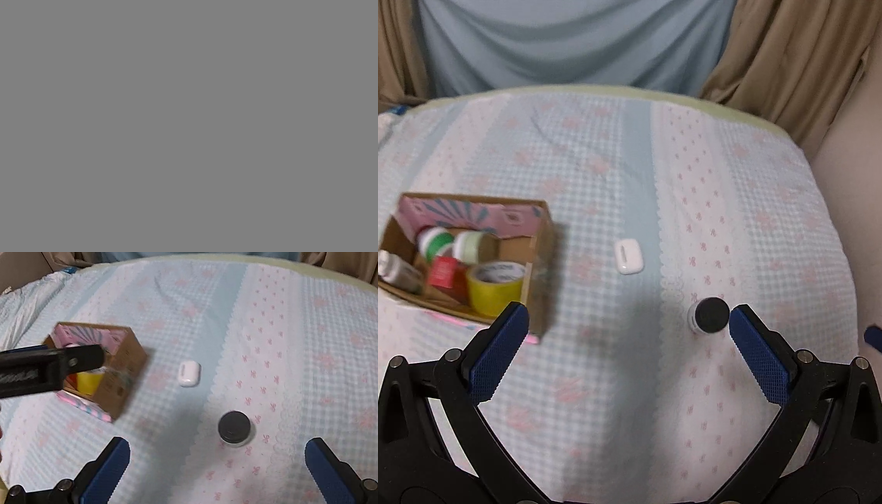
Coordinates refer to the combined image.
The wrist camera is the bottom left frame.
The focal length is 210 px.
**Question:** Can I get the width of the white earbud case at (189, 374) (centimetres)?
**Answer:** about 4.2 cm

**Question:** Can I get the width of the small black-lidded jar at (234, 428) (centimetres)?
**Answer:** about 4.9 cm

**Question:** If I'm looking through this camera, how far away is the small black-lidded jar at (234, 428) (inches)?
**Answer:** about 11.8 in

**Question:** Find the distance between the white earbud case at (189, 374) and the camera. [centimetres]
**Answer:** about 39.6 cm

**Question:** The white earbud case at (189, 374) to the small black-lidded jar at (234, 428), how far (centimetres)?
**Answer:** about 14.8 cm

